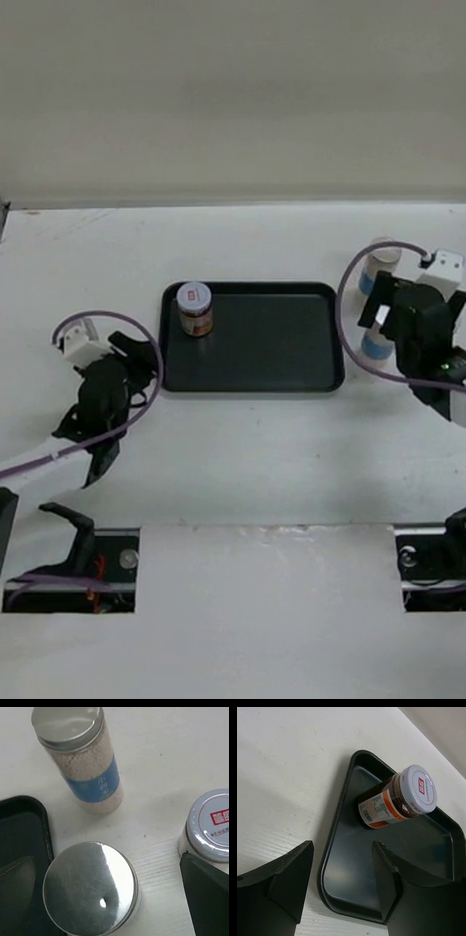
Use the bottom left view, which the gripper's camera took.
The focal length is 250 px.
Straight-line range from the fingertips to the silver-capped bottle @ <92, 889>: 2.1cm.
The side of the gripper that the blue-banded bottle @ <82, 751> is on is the left.
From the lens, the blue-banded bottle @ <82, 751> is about 20.9cm away.
